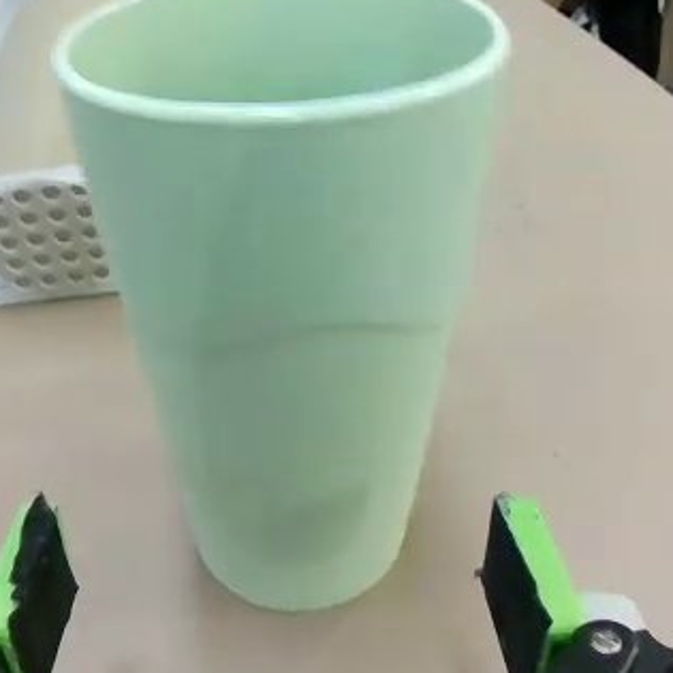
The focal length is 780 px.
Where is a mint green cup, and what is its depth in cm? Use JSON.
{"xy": [285, 124], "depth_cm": 10.9}
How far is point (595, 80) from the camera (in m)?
0.506
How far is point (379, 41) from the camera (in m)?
0.163
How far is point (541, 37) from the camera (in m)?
0.582
